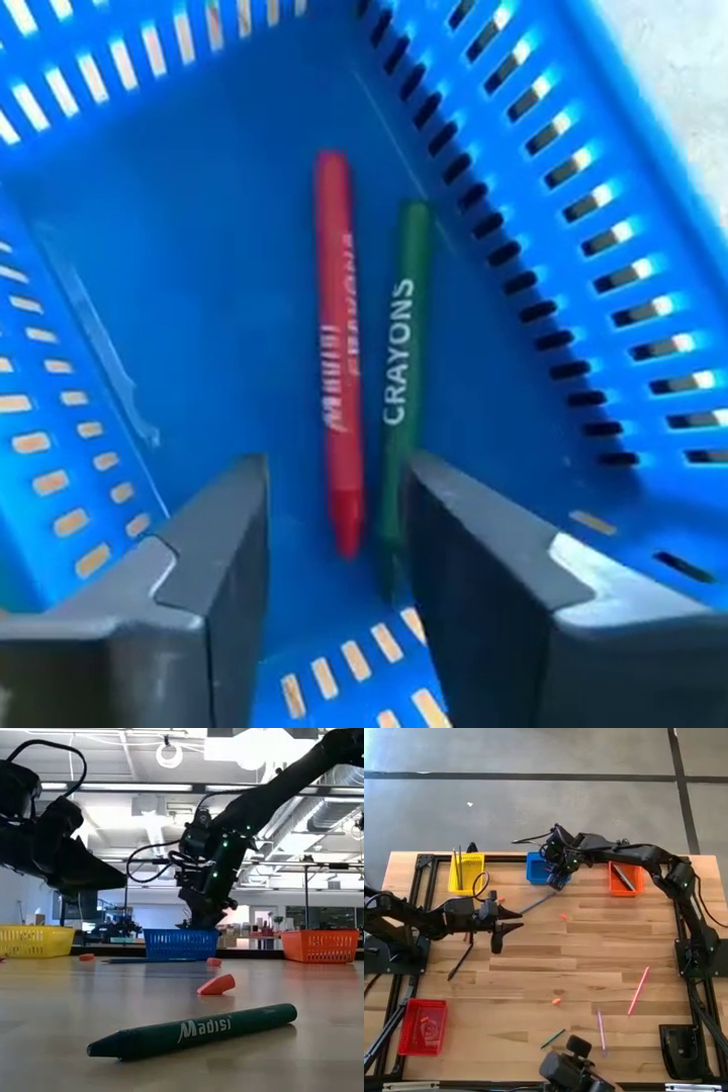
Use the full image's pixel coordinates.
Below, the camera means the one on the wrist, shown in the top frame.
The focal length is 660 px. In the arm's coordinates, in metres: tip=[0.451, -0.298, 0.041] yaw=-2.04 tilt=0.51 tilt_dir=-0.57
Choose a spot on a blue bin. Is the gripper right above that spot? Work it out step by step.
Blue bin: at (633, 284)
Spot straight below the gripper: (321, 472)
Error right in the image ≈ 0.049 m
Error up in the image ≈ 0.032 m
Image right, in the arm's axes = (cos(yaw), sin(yaw)) = (cos(-2.04), sin(-2.04)) = (-0.452, -0.892)
Image up, in the arm's axes = (-sin(yaw), cos(yaw)) = (0.892, -0.452)
Move = error right × image right + error up × image up = 0.049 × (-0.452, -0.892) + 0.032 × (0.892, -0.452) = (0.006, -0.058) m
Goal = tip + move = (0.451, -0.298) + (0.006, -0.058) = (0.457, -0.356) m
Length of the move = √(0.006² + (-0.058)²) = 0.058 m
Lined up (within 0.02 m)? 0.058 ≥ 0.02, so no
